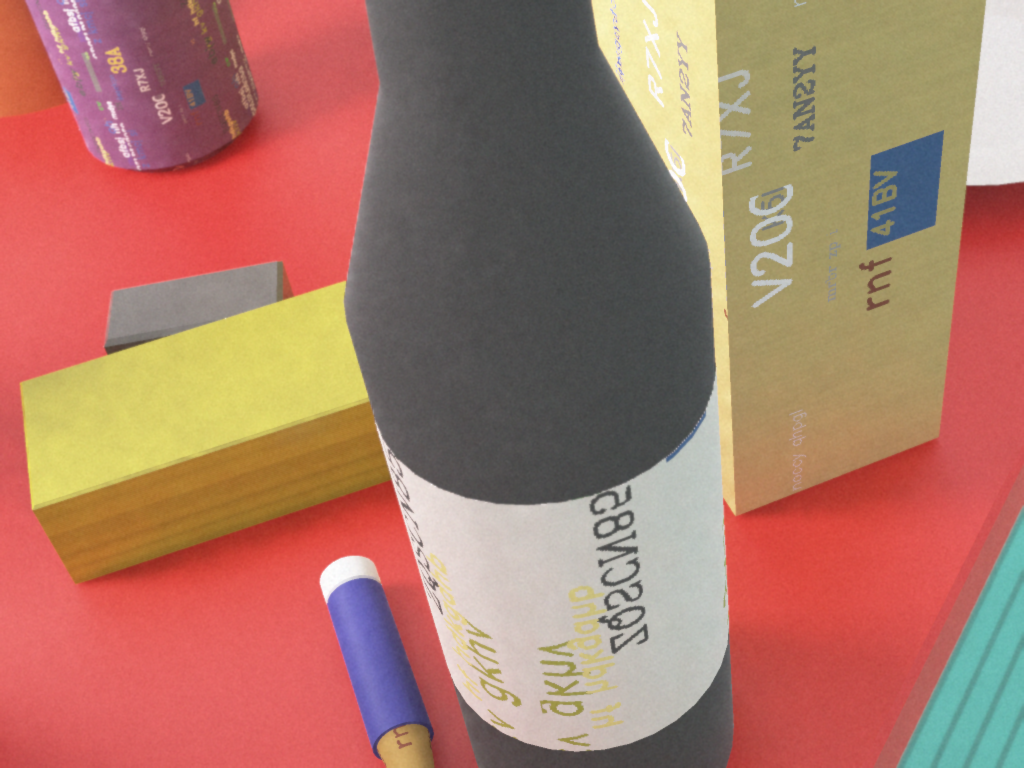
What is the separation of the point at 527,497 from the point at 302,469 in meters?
0.163

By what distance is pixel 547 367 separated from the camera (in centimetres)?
20.9

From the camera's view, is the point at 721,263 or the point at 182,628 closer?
the point at 721,263

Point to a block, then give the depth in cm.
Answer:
(200, 434), 36.8 cm

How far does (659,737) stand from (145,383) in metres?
0.178

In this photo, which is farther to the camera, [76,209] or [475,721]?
[76,209]

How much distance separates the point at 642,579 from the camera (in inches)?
9.72

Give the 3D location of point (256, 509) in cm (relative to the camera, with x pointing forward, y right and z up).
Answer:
(38.3, -6.8, -3.4)

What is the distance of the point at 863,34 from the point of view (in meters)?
0.280

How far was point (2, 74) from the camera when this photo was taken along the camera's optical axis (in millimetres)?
541

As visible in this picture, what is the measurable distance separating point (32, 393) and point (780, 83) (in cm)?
22.1

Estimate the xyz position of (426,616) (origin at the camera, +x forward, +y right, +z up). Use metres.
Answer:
(0.358, -0.021, -0.058)

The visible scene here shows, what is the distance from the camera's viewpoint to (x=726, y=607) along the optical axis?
0.287 m

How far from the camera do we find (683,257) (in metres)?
0.218

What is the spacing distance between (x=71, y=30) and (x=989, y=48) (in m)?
0.309

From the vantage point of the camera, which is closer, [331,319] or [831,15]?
[831,15]

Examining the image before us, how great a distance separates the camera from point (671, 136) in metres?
0.311

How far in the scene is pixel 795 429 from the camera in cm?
35.2
